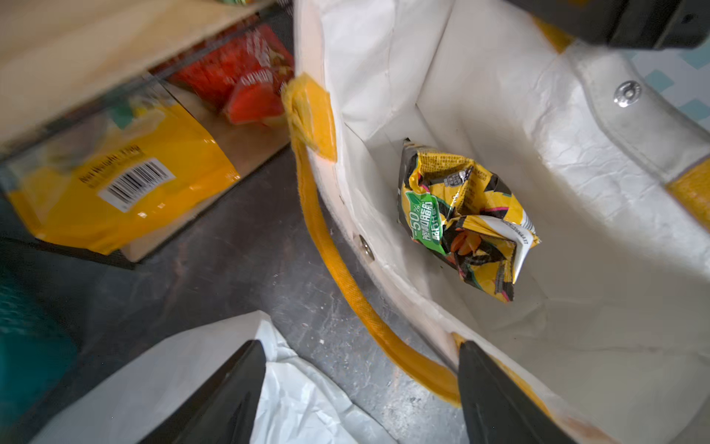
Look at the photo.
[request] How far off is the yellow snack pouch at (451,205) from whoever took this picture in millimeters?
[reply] 220mm
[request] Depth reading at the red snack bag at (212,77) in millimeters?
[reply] 245mm
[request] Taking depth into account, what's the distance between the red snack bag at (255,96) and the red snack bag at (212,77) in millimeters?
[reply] 87mm
